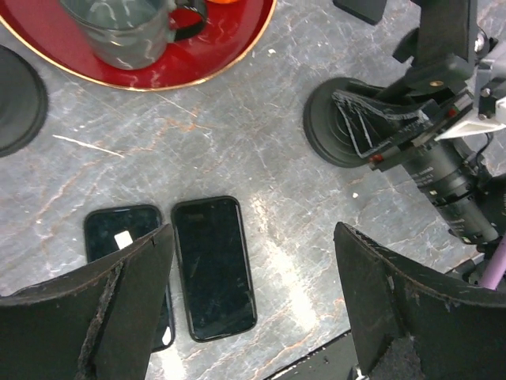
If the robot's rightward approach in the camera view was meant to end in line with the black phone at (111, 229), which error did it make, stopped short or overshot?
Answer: overshot
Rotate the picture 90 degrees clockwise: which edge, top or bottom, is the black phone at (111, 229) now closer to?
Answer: top
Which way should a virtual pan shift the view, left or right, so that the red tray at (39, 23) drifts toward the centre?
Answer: left
